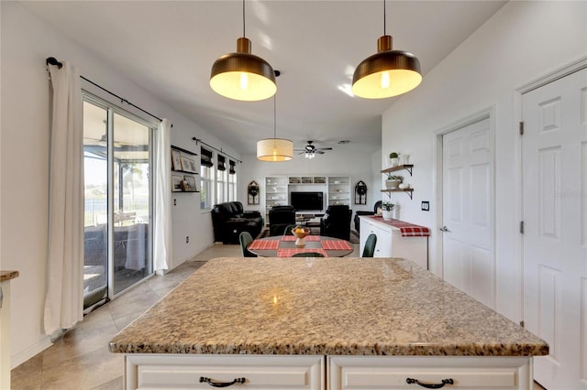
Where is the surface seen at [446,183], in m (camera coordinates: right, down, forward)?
(1.70, -0.13, 2.78)

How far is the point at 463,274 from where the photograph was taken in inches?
97.8

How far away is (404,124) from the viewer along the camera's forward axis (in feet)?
12.2

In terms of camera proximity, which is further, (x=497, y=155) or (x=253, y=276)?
(x=497, y=155)

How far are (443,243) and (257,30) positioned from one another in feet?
9.62

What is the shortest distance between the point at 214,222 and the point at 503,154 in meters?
5.73

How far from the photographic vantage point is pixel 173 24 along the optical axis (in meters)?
2.17

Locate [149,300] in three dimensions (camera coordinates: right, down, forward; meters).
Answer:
(-1.77, 1.30, 3.07)

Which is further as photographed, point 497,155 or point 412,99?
point 412,99

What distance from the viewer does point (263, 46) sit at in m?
2.50

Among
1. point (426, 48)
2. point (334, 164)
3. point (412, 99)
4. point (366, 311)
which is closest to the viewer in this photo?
point (366, 311)

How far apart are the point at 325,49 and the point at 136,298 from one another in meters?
3.64

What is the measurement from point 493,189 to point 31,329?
3.96m

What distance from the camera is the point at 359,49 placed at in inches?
101

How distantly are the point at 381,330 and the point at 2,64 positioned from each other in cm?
295

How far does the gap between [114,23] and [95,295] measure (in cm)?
280

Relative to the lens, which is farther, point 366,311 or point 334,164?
point 334,164

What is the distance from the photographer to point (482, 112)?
2.18m

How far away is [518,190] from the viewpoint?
72.5 inches

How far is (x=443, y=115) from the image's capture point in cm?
275

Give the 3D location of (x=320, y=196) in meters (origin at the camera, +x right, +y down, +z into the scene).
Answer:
(0.99, 0.05, 9.12)

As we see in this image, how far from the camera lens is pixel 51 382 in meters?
1.75

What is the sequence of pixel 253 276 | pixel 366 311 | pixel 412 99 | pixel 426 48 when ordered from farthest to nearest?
1. pixel 412 99
2. pixel 426 48
3. pixel 253 276
4. pixel 366 311
